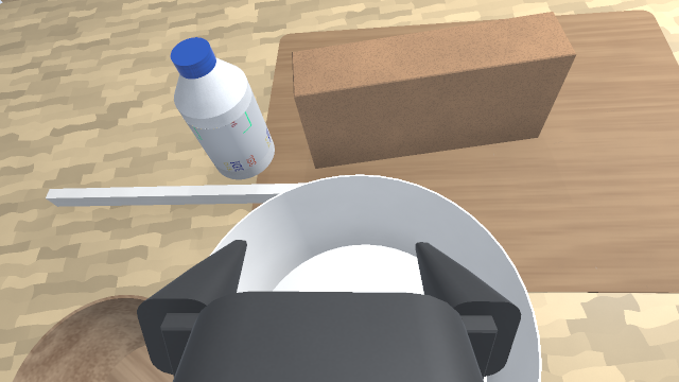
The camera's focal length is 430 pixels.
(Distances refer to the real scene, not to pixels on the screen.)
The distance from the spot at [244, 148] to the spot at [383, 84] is 14cm.
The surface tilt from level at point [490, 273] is 85°.
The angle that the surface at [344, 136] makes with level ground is 90°.
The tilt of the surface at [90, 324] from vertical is 9°.
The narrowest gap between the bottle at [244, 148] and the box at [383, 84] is 4cm.
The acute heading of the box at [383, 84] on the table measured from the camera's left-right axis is 5°.
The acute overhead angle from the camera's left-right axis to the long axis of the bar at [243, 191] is 3°.
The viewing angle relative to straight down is 31°.
